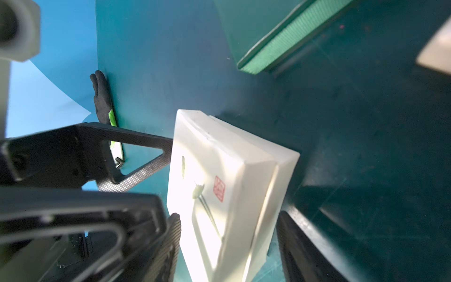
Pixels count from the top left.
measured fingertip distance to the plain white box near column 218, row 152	47 millimetres.
